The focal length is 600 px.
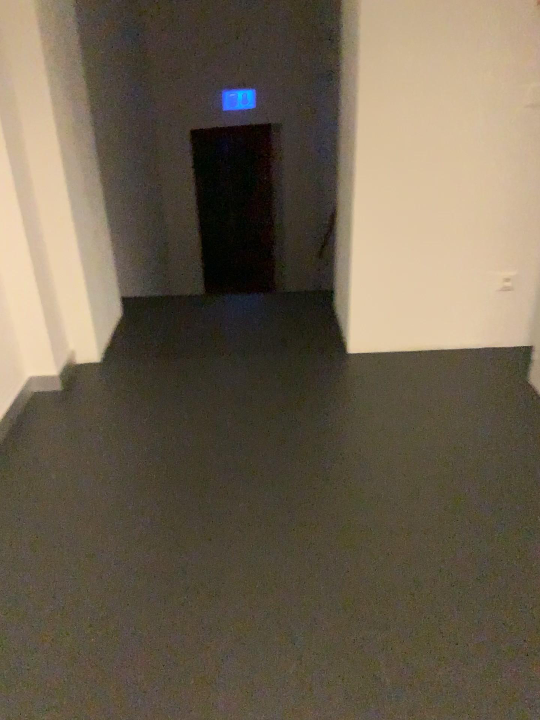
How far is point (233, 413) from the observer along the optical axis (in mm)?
2504

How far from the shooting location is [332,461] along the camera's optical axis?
2.20 meters

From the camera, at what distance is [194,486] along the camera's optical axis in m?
2.10

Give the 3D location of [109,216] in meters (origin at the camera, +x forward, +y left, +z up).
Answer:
(4.21, 1.11, 0.95)

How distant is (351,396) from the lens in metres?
2.59

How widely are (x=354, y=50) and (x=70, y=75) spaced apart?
1.21 metres

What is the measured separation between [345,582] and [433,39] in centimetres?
202

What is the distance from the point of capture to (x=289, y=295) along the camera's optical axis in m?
3.68

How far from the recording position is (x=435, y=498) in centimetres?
201

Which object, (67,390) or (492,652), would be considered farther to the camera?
(67,390)

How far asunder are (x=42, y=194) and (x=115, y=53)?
2.22 m

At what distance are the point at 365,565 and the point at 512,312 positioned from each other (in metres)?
1.65

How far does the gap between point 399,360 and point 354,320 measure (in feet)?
0.93

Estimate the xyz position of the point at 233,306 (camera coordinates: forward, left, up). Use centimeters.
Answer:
(355, 21, 27)

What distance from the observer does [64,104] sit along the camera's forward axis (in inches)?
100

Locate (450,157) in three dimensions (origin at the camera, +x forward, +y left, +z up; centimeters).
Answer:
(255, -77, 82)

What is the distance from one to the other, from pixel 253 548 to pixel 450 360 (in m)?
1.48

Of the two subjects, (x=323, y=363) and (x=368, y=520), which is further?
(x=323, y=363)

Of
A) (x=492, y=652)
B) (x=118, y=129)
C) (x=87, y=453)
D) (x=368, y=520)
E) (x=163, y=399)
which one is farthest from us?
(x=118, y=129)

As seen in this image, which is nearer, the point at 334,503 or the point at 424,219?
the point at 334,503

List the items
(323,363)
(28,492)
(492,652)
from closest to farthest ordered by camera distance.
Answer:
(492,652)
(28,492)
(323,363)

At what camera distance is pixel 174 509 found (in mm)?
1996

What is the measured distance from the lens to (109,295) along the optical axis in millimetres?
3264
